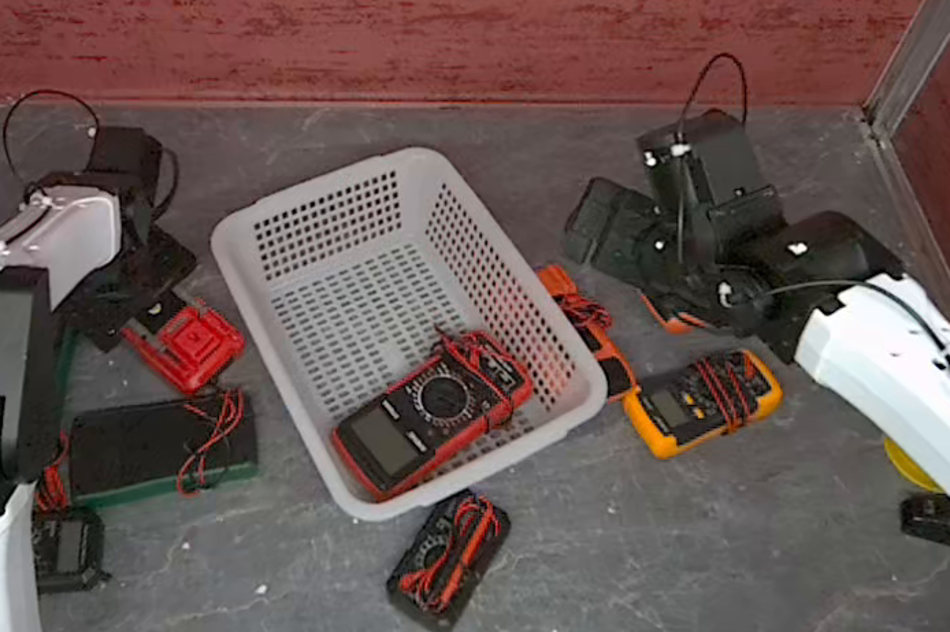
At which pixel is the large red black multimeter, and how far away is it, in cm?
(471, 383), 93.7 cm
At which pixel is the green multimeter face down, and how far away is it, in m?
(210, 434), 0.910 m
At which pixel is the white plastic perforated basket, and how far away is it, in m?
(418, 267), 1.072 m
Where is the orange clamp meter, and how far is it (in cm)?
(592, 318), 98.3 cm
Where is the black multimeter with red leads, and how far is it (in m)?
(445, 564), 0.833 m
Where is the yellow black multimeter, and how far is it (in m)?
(674, 411), 0.939 m
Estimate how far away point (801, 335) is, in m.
0.55
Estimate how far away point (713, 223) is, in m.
0.61
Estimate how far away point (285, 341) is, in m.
1.02
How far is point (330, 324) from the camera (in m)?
1.03
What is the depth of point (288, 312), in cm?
103.8
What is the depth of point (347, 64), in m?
1.24
